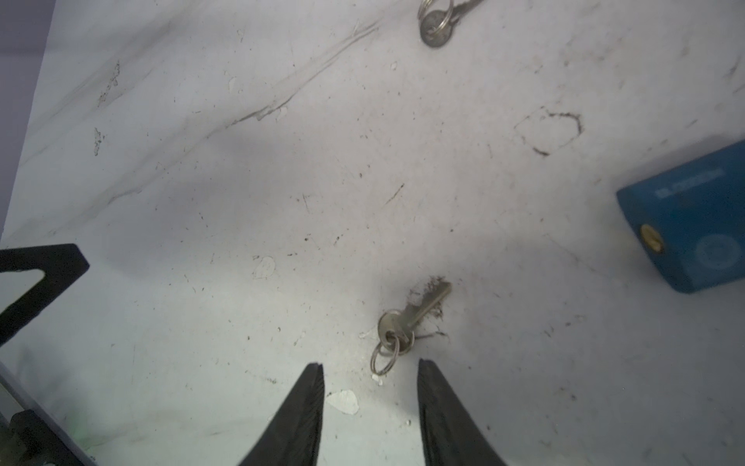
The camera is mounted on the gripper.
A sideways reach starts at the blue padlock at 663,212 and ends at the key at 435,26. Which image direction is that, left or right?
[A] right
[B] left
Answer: B
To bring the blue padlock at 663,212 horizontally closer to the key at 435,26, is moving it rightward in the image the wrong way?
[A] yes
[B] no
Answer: A
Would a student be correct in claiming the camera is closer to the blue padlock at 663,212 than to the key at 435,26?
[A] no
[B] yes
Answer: B
